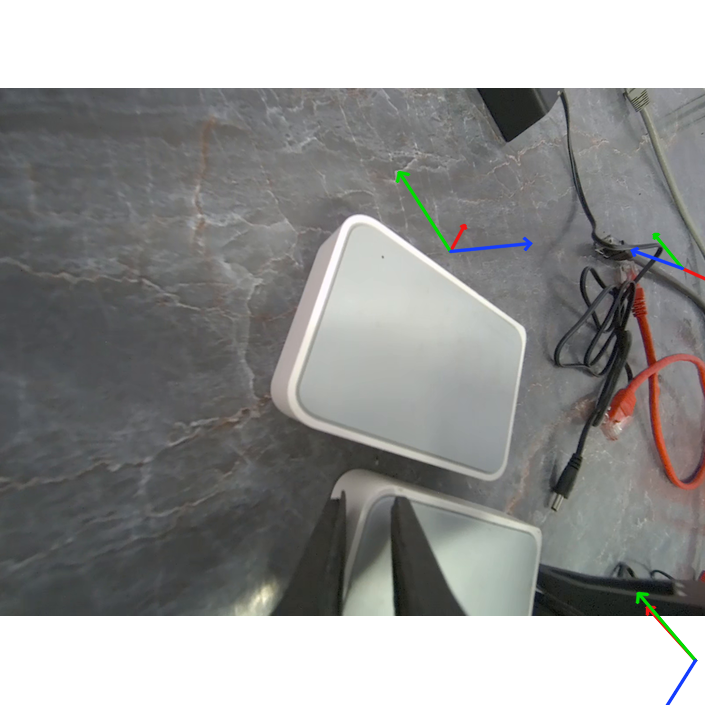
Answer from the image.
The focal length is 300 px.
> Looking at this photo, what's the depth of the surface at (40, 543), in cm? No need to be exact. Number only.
8
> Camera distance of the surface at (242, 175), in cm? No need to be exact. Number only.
11
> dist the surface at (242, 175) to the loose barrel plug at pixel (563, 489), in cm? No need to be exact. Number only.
23
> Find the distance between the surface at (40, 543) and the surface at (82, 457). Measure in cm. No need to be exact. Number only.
2
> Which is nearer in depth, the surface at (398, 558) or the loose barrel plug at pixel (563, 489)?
surface at (398, 558)
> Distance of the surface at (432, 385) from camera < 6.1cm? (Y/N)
N
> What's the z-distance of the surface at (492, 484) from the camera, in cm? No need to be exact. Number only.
16
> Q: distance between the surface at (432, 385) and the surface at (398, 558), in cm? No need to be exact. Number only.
6
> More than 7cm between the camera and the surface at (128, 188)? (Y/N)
Y
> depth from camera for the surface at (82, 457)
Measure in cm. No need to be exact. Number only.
8
